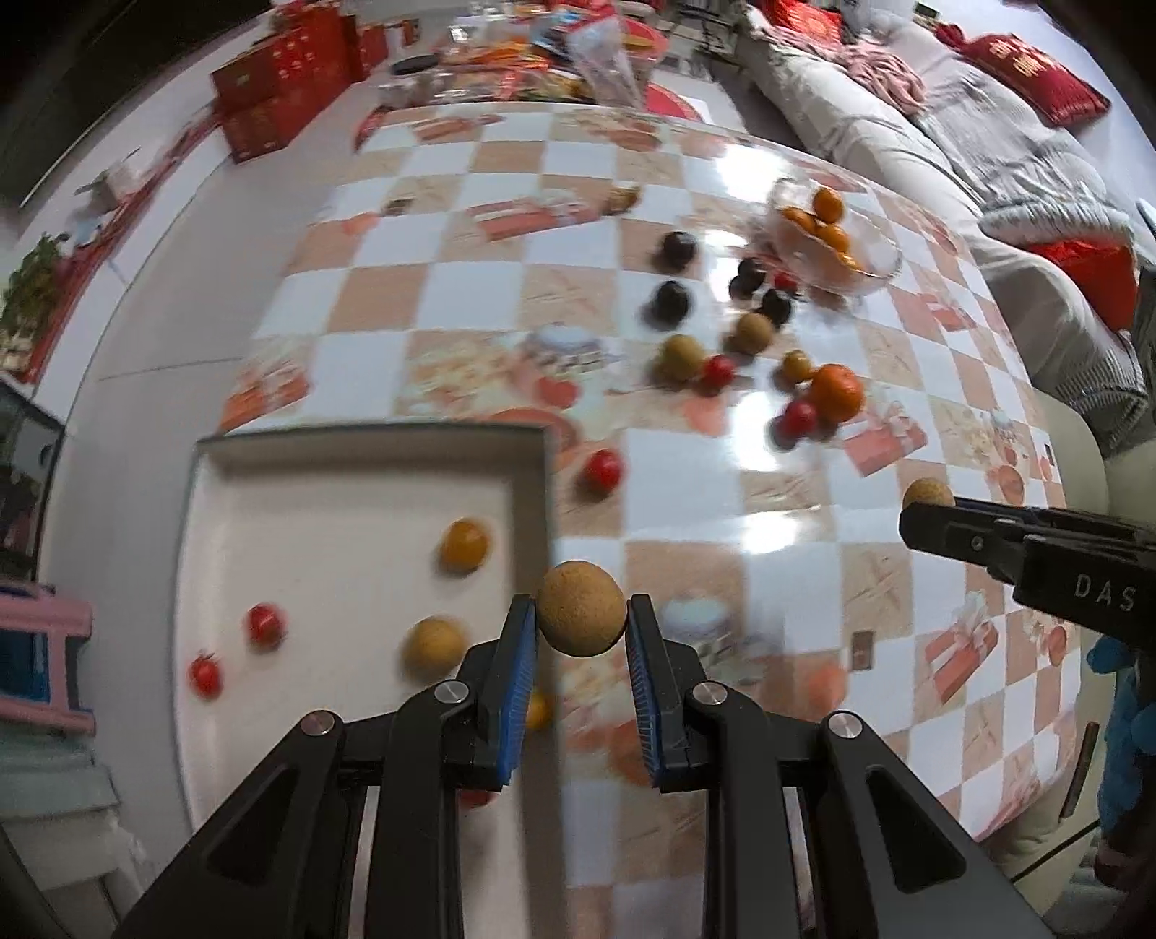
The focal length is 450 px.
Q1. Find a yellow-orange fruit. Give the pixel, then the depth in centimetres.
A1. (x=464, y=542), 19.7 cm

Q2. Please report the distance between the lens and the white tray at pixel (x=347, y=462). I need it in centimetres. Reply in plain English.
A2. 22.2 cm, roughly.

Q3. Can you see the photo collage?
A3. no

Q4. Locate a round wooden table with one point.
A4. I don't see a round wooden table.

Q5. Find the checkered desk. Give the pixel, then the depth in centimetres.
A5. (x=449, y=288), 26.8 cm

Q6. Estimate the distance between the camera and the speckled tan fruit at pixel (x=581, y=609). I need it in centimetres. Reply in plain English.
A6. Estimated at 10.8 cm.

